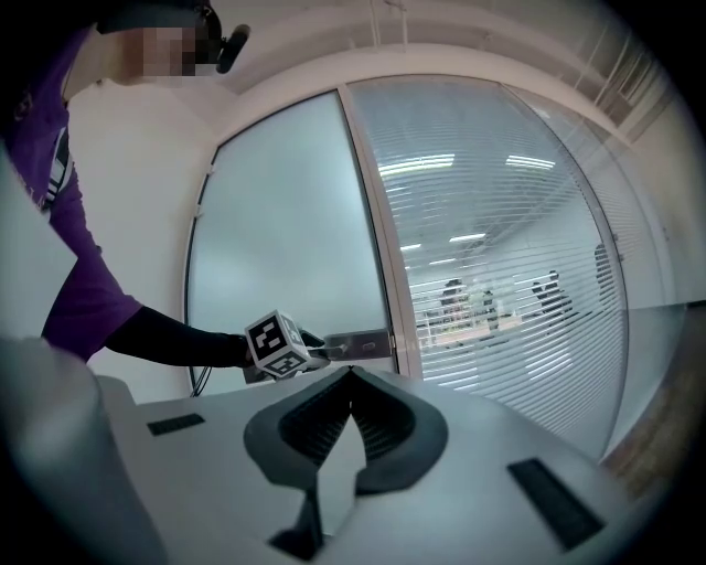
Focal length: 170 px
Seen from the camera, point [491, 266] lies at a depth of 37.5 centimeters.
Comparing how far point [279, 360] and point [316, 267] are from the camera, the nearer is point [279, 360].
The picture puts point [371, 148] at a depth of 50.7 centimeters.
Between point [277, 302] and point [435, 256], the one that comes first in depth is point [435, 256].
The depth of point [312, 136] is 60.8 centimeters.
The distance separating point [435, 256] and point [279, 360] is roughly 42.1 centimeters.
